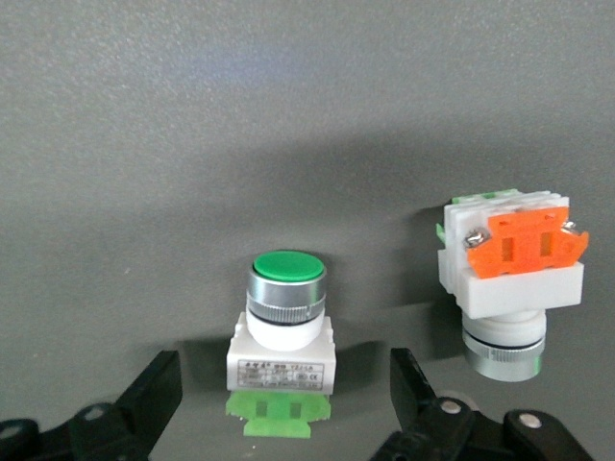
So how far away from us is the spot at [110, 244] in this picture (inches)?
Answer: Approximately 5.5 inches
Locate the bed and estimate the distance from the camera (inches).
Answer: No bed in view, so I can't say.
